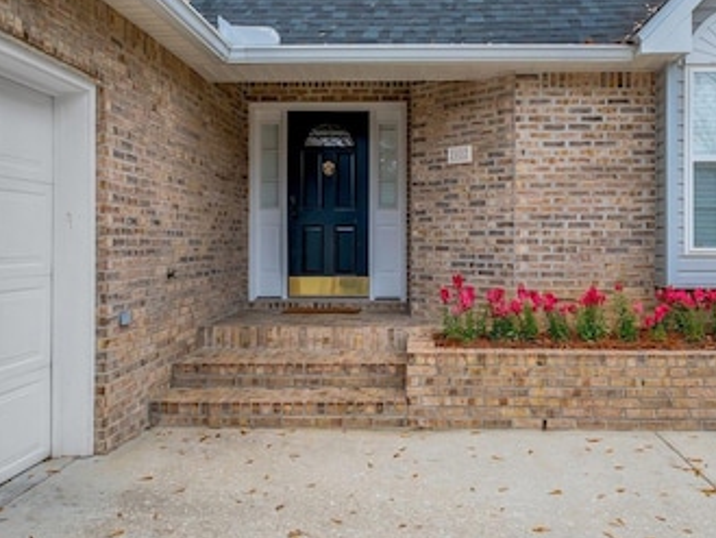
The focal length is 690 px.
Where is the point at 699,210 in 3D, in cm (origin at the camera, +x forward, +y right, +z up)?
(553, 284, 49)

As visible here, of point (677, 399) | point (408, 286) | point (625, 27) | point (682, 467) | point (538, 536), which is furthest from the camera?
point (408, 286)

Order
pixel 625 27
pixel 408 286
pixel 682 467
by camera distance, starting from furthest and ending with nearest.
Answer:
pixel 408 286
pixel 625 27
pixel 682 467

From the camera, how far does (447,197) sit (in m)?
6.55

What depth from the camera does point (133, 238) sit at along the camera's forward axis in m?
4.84

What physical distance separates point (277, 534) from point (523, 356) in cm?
237

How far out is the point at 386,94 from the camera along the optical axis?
7.22m

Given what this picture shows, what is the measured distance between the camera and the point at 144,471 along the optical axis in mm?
4226

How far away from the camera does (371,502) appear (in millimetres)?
3700

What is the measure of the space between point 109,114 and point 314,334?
2.37m

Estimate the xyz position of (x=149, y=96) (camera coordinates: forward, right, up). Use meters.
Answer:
(5.07, -1.49, 1.25)

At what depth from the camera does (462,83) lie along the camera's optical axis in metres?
6.38

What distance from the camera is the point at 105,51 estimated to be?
4413 mm

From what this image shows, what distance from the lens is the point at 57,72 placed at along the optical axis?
13.0 ft

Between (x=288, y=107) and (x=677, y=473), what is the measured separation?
17.2ft

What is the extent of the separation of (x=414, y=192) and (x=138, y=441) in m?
3.50

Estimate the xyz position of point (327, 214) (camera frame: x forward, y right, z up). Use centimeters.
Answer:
(750, -31, 59)

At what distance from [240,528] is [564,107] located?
4321 mm

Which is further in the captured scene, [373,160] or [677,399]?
[373,160]

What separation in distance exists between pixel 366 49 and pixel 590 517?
393 centimetres

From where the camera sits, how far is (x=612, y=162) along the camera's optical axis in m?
5.87

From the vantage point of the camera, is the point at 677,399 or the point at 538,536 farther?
the point at 677,399

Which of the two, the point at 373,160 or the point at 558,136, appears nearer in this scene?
the point at 558,136
